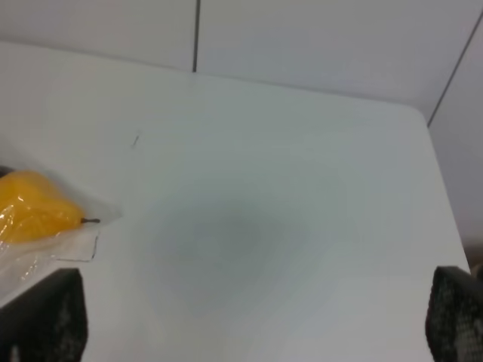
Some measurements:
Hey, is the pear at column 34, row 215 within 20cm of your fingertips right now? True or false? False
